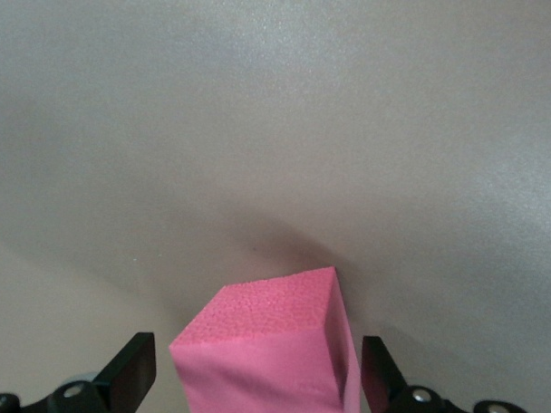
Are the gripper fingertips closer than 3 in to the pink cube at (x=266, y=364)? Yes
